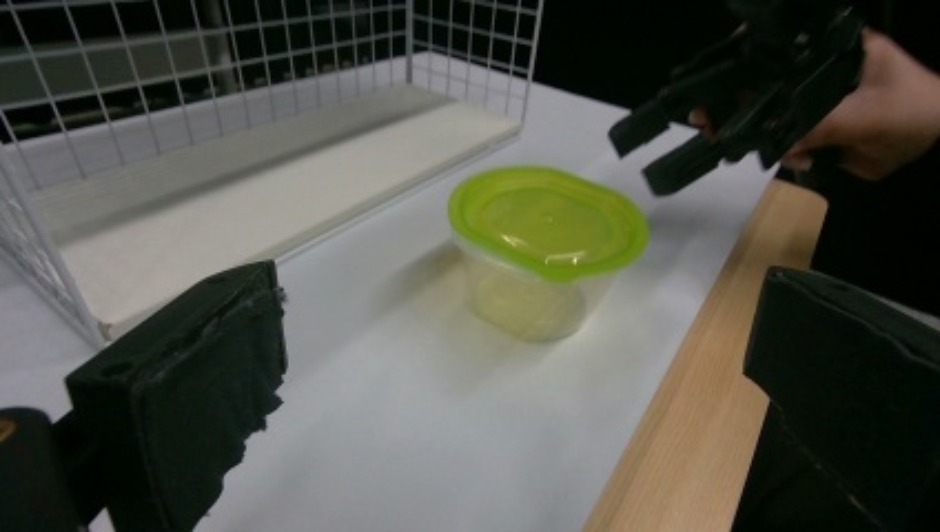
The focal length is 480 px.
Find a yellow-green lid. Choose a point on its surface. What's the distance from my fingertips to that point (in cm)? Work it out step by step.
Where the fingertips would meet: pixel (511, 298), depth ≈ 11.4 cm
Yellow-green lid: pixel (544, 218), depth ≈ 27.6 cm
Forward = object depth − fingertip depth = 27.6 − 11.4 = 16.2 cm
Right of the fingertips ≈ 3.3 cm
Down from the fingertips ≈ -3.5 cm
Distance = √(forward² + right² + down²) = √(16.2² + 3.3² + (-3.5)²) = 16.9 cm
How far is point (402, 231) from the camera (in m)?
0.339
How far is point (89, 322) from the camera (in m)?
0.225
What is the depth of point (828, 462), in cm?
7.4
